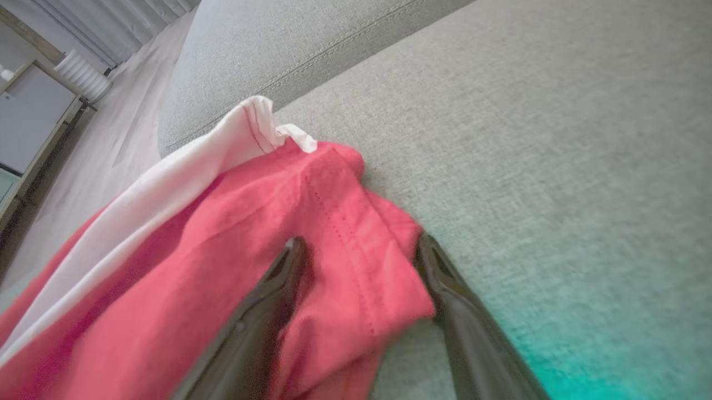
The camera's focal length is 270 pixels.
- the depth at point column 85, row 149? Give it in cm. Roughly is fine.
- around 175 centimetres
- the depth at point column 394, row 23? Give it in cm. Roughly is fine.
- around 30 centimetres
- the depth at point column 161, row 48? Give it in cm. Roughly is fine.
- around 223 centimetres
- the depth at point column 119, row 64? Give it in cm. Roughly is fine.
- around 274 centimetres
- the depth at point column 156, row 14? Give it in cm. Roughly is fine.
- around 254 centimetres
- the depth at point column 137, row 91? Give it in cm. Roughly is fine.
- around 188 centimetres
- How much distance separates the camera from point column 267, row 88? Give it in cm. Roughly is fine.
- around 33 centimetres
